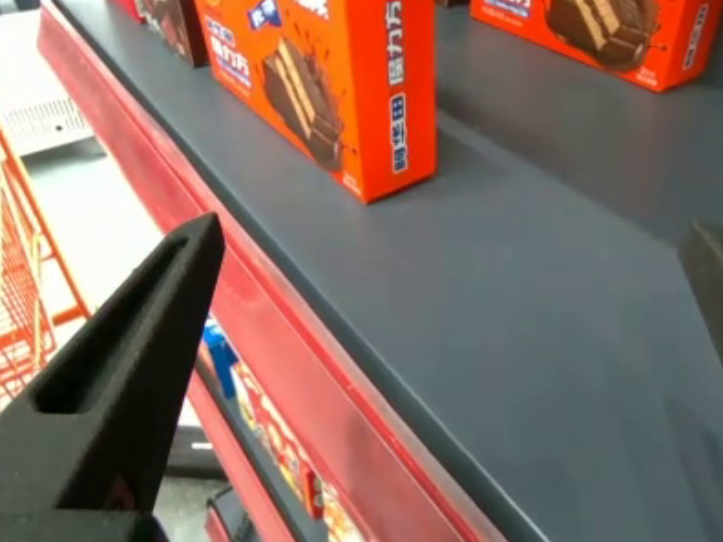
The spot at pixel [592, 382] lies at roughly 193 mm from the camera.
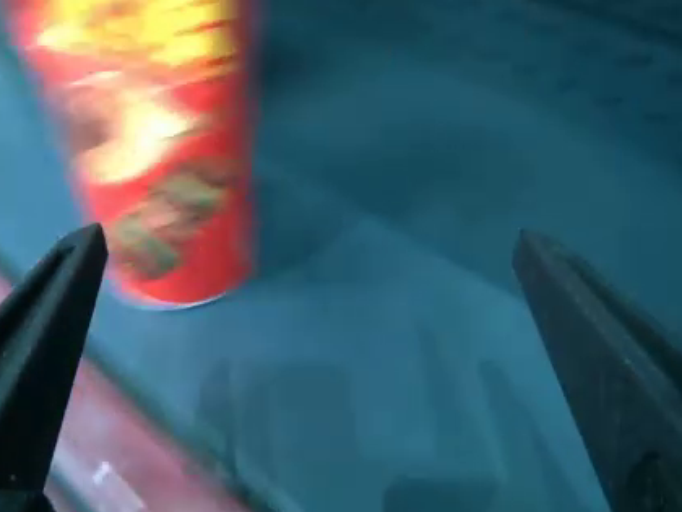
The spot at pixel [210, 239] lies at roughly 207 mm from the camera.
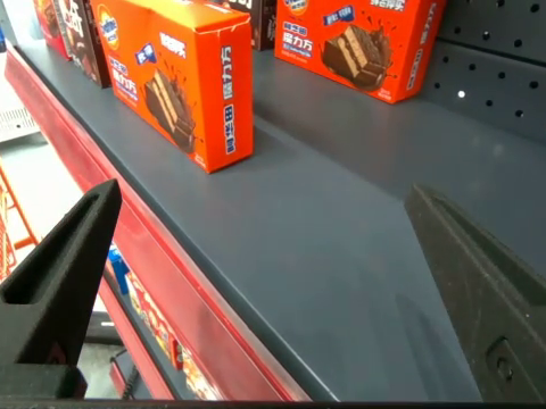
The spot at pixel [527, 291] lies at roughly 86 mm from the camera.
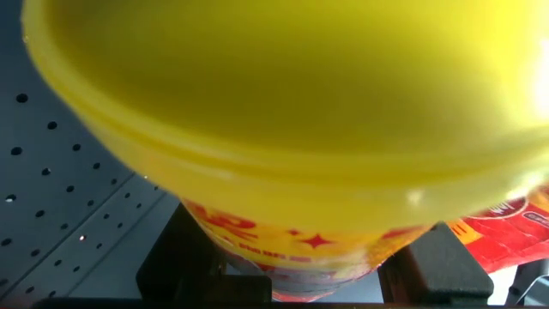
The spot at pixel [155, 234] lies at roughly 290 mm from the camera.
